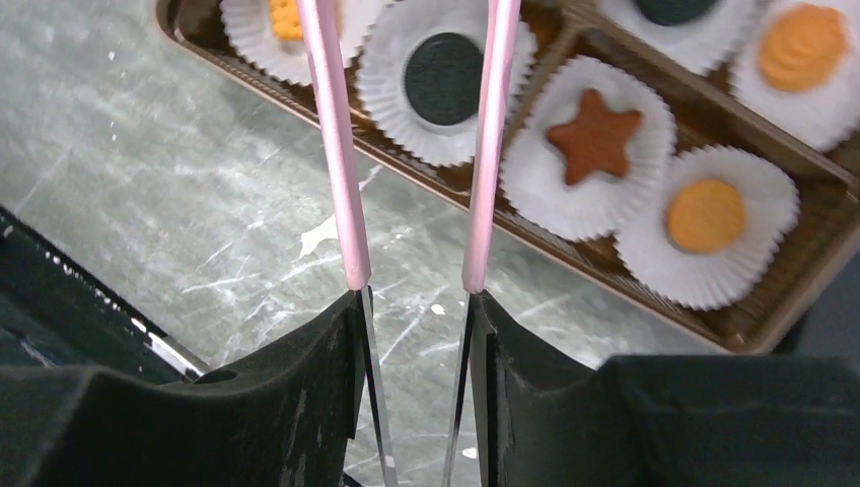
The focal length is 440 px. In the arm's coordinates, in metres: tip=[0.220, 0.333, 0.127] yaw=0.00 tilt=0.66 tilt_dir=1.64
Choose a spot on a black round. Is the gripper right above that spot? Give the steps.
Black round: at (446, 61)
Spot straight below the gripper: (439, 232)
Offset right in the picture ≈ 0.004 m
Offset up in the picture ≈ 0.092 m
Picture right, in the arm's axes = (cos(yaw), sin(yaw)) = (cos(0.00), sin(0.00)) = (1.000, 0.000)
Picture up, in the arm's axes = (-sin(yaw), cos(yaw)) = (0.000, 1.000)
Move = offset right · picture right + offset up · picture up = 0.004 · (1.000, 0.000) + 0.092 · (0.000, 1.000) = (0.004, 0.092) m
Target = tip + move = (0.220, 0.333) + (0.004, 0.092) = (0.224, 0.425) m
Length of the move = √(0.004² + 0.092²) = 0.092 m
Lined up (within 0.02 m)? 0.092 ≥ 0.02, so no
